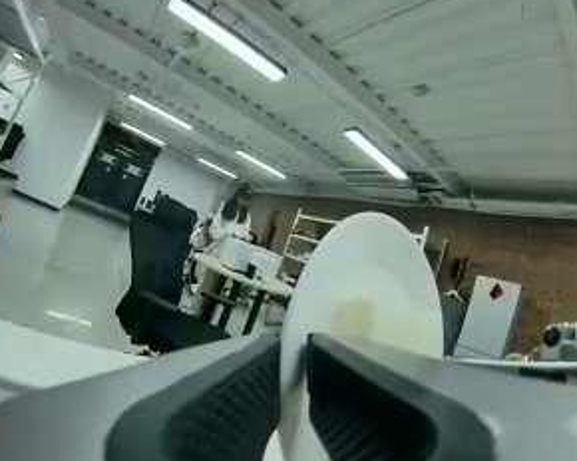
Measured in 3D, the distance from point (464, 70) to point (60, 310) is 3.55m.
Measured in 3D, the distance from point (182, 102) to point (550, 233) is 5.42m.
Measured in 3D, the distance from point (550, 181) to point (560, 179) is 0.14m.
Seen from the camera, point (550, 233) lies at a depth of 2.87m.
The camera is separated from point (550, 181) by 2.80m.
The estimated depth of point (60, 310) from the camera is 1.92m.
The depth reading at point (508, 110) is 2.09m.
